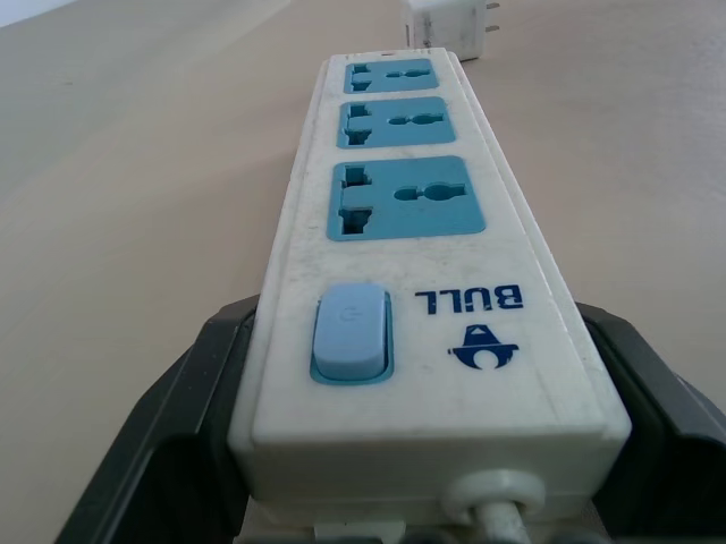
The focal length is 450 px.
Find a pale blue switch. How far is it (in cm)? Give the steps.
Location: (348, 342)
Endpoints: (315, 332), (386, 332)
Apparent size = 386 − 315 = 71 px
Real size ≈ 1.0 cm
Depth = focal length × real size ÷ apparent size = 450 × 1.0 ÷ 71 = 6.3 cm
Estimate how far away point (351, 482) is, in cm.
6.5
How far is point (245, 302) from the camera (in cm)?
8.3
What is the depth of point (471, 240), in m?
0.085
